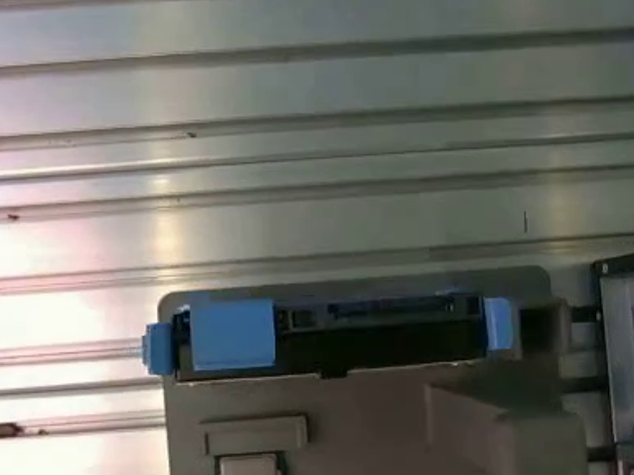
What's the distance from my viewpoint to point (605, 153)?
38.6 cm
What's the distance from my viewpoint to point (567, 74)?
39.0 cm
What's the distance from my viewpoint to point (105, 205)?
36.4 cm
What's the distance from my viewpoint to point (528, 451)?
21.5 cm
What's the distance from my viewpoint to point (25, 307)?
35.0 cm
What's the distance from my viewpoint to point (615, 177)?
38.4 cm
